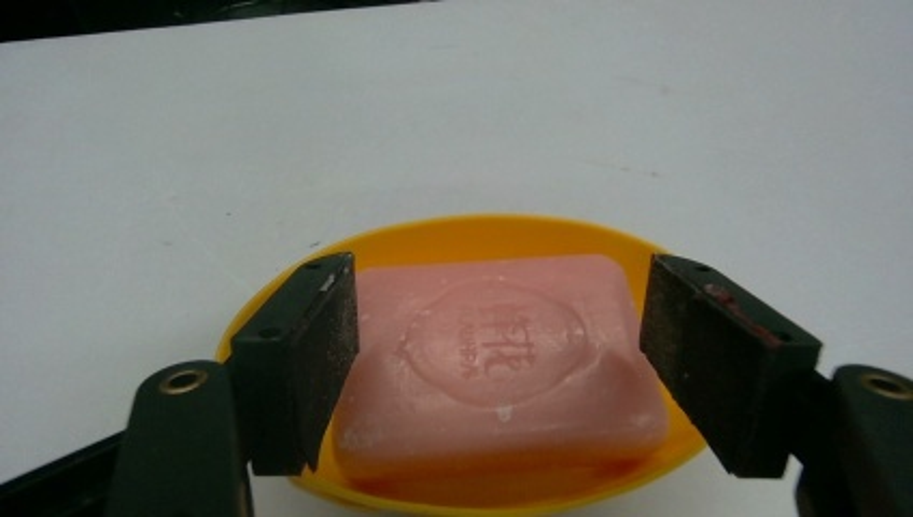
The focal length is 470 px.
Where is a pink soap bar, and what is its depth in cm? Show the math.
Position in the image: (502, 382)
Opposite edges: (489, 261), (502, 467)
Apparent span = √((502 − 489)² + (467 − 261)²) = 206 px
Actual span ≈ 5.1 cm
Distance from the camera = focal length × actual span / apparent span = 470 × 5.1 / 206 = 11.6 cm
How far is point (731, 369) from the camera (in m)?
0.073
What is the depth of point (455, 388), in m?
0.107
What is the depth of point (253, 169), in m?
0.222
